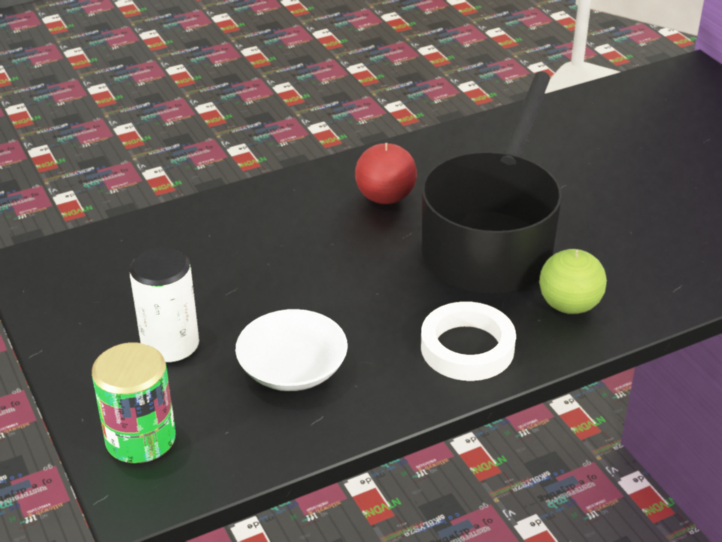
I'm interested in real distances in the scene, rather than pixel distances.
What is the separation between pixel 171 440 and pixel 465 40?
109.42 inches

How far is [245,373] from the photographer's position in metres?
1.402

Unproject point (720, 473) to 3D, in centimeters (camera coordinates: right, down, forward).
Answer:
(65.9, 37.1, 226.6)

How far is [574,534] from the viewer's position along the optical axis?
7.806ft

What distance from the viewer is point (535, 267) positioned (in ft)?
4.938

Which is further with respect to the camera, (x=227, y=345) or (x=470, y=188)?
(x=470, y=188)

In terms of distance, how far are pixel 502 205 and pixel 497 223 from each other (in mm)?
27

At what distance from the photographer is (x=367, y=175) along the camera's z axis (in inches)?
63.33

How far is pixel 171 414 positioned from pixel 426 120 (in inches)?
91.82

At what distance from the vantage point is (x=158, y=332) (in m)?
1.381

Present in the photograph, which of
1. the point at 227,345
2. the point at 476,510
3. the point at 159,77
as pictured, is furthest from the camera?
the point at 159,77

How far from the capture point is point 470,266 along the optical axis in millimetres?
1487

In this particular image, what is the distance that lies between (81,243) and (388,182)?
1.318ft

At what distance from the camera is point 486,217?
1.620 m

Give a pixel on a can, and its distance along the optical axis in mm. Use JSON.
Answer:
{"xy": [134, 402], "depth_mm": 1237}

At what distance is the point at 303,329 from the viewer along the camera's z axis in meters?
1.434

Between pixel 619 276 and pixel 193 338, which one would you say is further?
pixel 619 276

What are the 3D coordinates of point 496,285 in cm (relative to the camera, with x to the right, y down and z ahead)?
(16.4, 1.8, 150.0)
